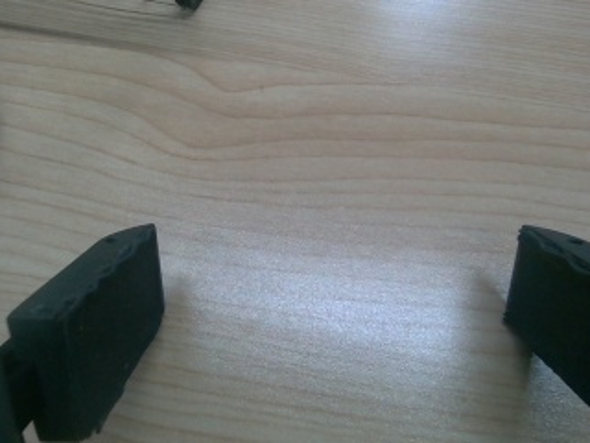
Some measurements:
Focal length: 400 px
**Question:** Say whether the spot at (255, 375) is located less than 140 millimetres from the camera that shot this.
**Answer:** yes

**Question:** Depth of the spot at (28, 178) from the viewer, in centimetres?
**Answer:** 12.0 centimetres

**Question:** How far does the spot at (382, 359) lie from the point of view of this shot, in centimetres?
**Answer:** 9.5 centimetres

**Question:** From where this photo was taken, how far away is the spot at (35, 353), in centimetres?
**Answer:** 5.6 centimetres

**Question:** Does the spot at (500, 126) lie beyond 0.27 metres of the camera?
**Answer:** no

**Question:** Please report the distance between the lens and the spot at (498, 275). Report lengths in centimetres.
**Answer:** 10.4 centimetres

